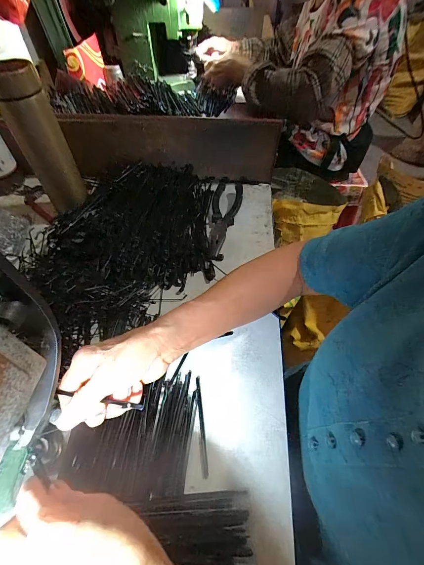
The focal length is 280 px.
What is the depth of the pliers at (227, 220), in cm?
50.7
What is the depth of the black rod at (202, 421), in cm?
30.8
